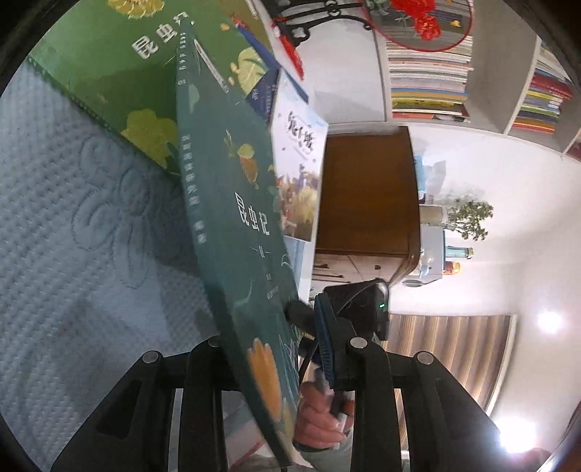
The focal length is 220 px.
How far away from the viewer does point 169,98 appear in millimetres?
110

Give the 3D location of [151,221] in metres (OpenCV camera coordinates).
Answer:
(-0.087, -0.013, 0.123)

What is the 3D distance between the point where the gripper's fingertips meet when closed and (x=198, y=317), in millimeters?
84

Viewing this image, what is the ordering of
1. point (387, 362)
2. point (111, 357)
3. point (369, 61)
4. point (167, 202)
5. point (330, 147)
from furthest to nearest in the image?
point (330, 147), point (369, 61), point (167, 202), point (111, 357), point (387, 362)

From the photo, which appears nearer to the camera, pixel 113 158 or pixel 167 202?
pixel 113 158

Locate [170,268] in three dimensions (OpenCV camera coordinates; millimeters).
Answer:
(-82, 18, 139)

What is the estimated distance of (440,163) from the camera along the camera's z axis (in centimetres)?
56.0

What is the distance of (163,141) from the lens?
4.56 inches

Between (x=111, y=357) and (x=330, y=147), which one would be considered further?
(x=330, y=147)

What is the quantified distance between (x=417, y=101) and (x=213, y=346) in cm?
68.9

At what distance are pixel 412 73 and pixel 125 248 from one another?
63.7cm

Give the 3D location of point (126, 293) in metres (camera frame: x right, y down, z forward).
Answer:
(-0.097, 0.031, 0.107)

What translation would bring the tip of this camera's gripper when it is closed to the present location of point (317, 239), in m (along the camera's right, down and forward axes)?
(0.075, -0.041, 0.426)

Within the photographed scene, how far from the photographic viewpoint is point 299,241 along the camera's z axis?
0.357 metres

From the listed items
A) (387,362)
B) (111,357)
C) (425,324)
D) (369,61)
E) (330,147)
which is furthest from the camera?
(425,324)

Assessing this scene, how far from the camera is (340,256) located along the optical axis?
0.559m

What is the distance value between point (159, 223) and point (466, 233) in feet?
4.149

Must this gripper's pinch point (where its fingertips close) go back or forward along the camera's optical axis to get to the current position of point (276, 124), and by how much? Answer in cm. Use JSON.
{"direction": "forward", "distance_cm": 11.3}

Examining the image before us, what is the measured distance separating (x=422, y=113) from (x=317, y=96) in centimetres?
30.4

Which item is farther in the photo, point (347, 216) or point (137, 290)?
point (347, 216)

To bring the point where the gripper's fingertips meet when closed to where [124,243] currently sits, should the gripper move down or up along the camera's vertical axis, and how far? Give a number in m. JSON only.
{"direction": "up", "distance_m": 0.034}

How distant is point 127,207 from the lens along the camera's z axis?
10.5 centimetres

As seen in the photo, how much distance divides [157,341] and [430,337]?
187.2cm

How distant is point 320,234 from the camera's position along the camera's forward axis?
55.8cm

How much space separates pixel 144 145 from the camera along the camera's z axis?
0.105m

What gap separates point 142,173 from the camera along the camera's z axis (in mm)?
112

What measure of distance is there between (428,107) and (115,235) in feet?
2.332
